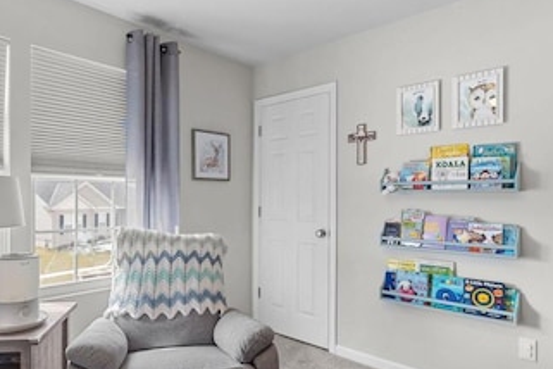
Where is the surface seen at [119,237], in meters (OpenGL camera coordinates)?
(-0.84, -0.28, -2.32)

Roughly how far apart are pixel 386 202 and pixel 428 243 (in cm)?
41

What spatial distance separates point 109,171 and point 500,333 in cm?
260

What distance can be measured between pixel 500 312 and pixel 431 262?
0.47m

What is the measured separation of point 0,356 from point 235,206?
2323 millimetres

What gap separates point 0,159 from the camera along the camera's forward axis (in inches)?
93.7

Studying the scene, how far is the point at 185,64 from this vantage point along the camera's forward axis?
346 cm

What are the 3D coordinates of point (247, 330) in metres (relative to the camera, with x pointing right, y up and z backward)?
(-0.14, -0.66, -2.03)

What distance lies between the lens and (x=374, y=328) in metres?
3.24

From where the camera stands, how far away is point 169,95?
10.5 feet

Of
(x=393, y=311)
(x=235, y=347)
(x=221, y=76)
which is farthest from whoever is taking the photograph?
(x=221, y=76)

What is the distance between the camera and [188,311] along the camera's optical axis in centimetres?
227

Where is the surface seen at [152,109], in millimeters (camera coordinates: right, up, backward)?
(-886, 526, -3106)

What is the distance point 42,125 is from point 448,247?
2547 millimetres

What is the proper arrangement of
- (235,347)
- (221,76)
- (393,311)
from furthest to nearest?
(221,76) > (393,311) > (235,347)

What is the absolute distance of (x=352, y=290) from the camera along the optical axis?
3359 mm

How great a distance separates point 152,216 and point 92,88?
3.09 ft

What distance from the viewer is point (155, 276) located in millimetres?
2286

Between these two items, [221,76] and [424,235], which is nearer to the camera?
[424,235]

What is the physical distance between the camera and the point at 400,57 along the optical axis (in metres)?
3.14

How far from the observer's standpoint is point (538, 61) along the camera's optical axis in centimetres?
263

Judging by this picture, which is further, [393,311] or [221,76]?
[221,76]

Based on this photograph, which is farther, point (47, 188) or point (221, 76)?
point (221, 76)
